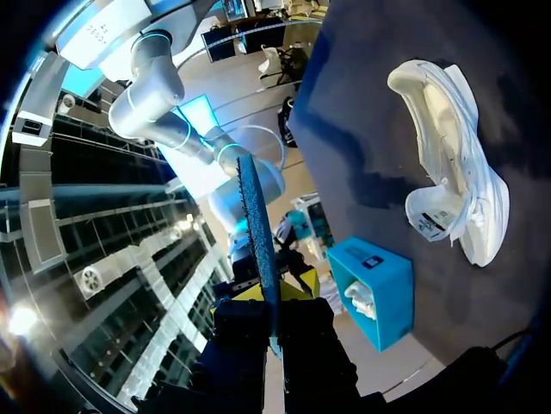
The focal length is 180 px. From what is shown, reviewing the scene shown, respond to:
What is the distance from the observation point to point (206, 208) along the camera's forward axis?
92.21 inches

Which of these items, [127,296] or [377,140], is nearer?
[377,140]

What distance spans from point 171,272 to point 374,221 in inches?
218.52

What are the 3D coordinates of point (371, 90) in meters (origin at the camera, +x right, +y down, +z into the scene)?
(0.205, -0.252, 0.280)

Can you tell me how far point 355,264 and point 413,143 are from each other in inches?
15.12

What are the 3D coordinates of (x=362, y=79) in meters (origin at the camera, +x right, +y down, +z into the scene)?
(0.192, -0.284, 0.283)

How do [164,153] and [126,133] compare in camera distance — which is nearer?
[126,133]

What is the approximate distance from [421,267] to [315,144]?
0.615m

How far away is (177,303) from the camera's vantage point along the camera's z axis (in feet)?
13.919

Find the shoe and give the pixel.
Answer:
[457, 164]

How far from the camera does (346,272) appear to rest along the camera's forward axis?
732 mm

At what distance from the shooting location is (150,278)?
368.0 centimetres

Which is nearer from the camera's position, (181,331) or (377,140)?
(377,140)

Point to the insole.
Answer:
(256, 225)

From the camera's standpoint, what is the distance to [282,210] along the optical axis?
8.027 feet

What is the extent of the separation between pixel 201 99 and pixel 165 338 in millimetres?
5117

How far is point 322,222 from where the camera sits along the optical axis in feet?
6.834

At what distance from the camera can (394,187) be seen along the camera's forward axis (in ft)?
1.178

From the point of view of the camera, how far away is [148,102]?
256mm
